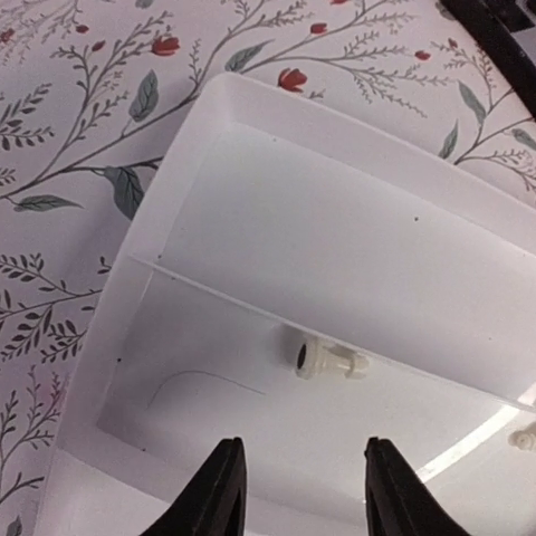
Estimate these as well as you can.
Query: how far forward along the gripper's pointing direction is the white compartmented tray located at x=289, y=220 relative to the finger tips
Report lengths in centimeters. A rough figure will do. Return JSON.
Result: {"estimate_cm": 9}
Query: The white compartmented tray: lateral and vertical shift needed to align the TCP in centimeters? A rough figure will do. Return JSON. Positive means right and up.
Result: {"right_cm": -1, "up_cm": 3}
